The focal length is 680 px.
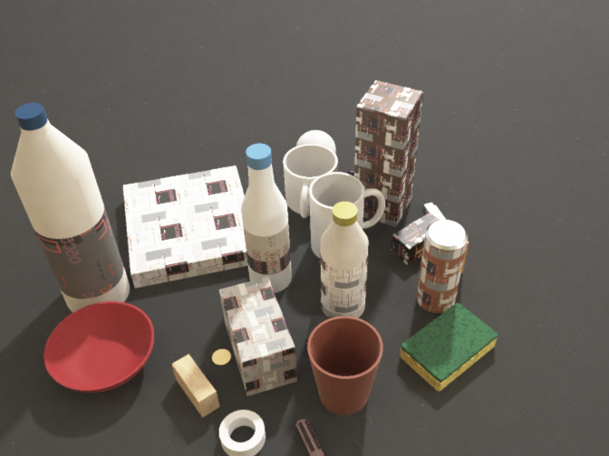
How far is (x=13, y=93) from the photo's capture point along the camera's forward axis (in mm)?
1338

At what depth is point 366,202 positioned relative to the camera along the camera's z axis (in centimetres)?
104.2

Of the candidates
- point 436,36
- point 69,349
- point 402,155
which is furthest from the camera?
point 436,36

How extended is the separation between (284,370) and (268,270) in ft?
0.498

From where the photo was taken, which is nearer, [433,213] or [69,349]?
[69,349]

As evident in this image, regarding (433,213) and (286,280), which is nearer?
(286,280)

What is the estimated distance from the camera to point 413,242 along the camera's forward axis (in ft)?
3.209

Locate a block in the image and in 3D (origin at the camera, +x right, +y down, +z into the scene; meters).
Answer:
[196,385], at (-0.129, 0.189, 0.821)

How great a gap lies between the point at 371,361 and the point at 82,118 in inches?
30.06

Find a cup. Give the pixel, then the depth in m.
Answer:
(344, 357), 0.846 m

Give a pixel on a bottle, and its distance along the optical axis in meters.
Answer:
(265, 222), 0.866 meters

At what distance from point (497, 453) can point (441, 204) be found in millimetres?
421

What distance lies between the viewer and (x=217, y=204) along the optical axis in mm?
1054

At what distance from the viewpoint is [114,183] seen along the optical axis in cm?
114.2

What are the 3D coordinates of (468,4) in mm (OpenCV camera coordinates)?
(374, -508, 1547)

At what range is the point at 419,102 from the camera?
3.102ft

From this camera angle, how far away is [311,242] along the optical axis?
1017mm

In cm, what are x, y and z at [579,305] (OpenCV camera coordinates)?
(37.9, 10.7, 93.3)

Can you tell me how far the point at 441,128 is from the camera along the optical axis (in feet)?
4.018

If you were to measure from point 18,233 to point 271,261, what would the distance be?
0.422 meters
